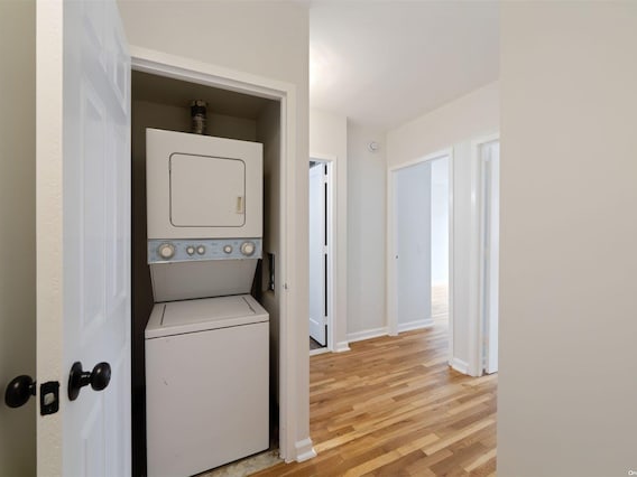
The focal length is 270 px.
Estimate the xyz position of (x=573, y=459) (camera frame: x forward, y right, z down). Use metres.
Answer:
(0.89, 0.80, 0.70)

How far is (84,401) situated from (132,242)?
1616mm

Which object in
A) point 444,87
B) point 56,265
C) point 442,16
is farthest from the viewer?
point 444,87

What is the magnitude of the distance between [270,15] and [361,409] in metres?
2.62

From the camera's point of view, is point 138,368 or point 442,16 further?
point 138,368

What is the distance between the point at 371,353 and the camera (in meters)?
3.00

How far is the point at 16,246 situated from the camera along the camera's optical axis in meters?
0.62

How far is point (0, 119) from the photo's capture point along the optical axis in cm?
58

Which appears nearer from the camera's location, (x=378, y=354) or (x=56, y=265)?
(x=56, y=265)

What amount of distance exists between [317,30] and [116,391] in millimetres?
2208

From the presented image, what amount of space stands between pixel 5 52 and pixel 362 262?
314 cm

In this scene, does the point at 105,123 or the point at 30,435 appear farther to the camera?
the point at 105,123

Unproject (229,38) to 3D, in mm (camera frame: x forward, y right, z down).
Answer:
(1400, -465, -1035)

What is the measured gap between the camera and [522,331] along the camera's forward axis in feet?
3.42

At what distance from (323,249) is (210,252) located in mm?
1706

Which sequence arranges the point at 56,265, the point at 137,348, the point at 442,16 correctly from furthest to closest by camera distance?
the point at 137,348 → the point at 442,16 → the point at 56,265

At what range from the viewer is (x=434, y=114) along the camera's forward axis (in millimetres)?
2944

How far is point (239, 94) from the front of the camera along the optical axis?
184 cm

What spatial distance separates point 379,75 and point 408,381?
2.65 meters

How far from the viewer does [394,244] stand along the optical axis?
138 inches

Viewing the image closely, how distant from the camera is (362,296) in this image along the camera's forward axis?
3376 millimetres

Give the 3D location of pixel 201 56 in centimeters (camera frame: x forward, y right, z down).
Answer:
(134, -59, -90)

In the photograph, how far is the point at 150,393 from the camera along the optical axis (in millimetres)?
1300
